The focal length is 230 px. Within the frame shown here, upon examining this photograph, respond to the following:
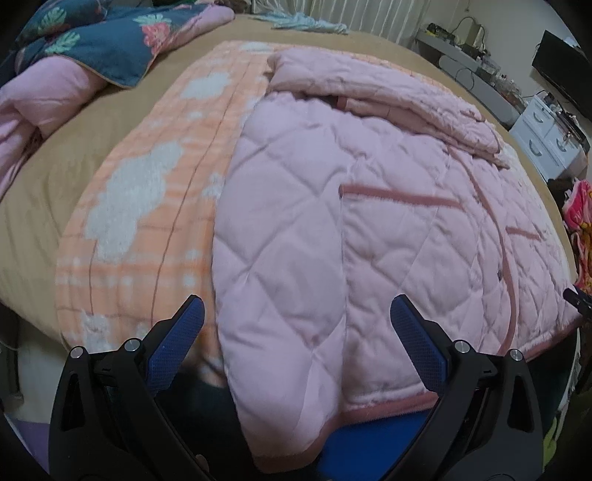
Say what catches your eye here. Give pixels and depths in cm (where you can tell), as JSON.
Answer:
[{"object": "bed", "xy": [56, 167]}, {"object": "pink quilted jacket", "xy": [332, 241], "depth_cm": 15.0}, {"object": "dark floral quilt", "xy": [111, 48]}]

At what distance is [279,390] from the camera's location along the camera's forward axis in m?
0.096

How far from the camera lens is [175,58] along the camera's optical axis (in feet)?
1.396

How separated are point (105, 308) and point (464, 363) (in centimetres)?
22.3

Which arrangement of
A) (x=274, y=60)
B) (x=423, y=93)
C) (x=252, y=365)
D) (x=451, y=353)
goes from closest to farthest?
(x=451, y=353), (x=252, y=365), (x=423, y=93), (x=274, y=60)

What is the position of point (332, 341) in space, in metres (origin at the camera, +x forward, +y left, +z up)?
(0.133, -0.023, -0.067)

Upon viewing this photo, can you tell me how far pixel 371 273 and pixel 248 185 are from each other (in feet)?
0.351

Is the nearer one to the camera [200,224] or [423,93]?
[200,224]

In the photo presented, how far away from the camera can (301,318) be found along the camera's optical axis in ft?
0.414

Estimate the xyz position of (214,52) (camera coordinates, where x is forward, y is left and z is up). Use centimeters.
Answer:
(44.1, 22.1, 50.0)

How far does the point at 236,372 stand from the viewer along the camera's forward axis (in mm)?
99

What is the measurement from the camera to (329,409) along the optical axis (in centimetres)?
10.9

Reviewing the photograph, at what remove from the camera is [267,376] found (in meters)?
0.100

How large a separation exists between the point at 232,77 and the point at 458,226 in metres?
0.441

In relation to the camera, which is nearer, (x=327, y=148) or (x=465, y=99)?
(x=327, y=148)

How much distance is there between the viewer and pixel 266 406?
3.54 inches

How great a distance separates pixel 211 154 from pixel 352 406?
0.262m

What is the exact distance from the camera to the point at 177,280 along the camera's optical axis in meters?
0.142
